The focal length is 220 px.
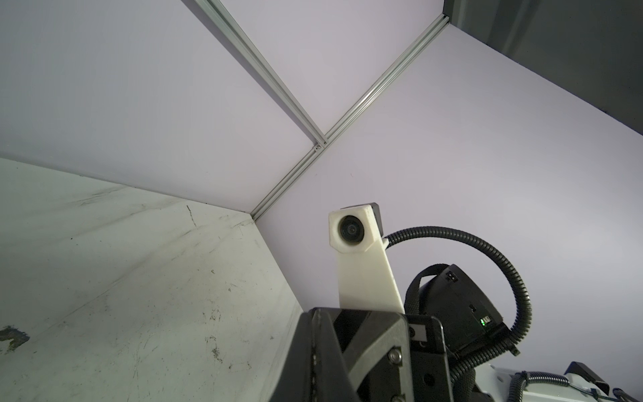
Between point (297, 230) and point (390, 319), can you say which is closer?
point (390, 319)

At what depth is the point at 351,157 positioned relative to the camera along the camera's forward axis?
806 mm

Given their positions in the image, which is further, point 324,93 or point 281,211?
point 281,211

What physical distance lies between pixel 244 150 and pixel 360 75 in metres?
0.424

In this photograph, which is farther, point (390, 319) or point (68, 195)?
point (68, 195)

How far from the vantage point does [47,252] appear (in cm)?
31.5

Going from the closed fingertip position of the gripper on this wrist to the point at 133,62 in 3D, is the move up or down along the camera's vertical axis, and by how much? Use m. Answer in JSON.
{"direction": "up", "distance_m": 0.264}

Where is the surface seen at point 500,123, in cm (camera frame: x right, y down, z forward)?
(53.5, -20.1, 65.3)

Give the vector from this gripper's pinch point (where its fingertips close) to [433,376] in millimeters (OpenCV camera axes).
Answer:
(75, 54, 49)

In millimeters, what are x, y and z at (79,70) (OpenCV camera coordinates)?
(-366, -185, 350)

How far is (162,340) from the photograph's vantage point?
0.354 meters

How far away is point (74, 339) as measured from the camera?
10.99 inches

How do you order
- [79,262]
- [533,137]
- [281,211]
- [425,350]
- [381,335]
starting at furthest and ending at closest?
[281,211] > [533,137] > [79,262] > [425,350] > [381,335]

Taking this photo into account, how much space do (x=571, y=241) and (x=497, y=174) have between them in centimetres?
21.7

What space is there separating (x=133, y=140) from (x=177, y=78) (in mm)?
155

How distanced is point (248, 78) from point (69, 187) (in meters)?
0.387

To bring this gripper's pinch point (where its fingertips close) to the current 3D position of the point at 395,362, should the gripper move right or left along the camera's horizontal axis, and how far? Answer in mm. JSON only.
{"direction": "right", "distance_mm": 45}

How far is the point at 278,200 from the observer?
88.8 cm

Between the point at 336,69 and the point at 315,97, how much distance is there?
0.089m

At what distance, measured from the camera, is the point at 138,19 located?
34.9cm

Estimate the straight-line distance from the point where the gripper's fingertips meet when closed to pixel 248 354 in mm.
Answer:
456

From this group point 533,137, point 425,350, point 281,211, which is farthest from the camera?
point 281,211

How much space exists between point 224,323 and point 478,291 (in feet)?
1.482

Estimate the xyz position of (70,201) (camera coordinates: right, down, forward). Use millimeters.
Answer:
(-417, 5, 385)

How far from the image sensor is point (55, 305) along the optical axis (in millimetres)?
285

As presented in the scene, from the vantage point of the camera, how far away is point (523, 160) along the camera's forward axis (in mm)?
621

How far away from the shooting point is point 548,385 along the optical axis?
0.262m
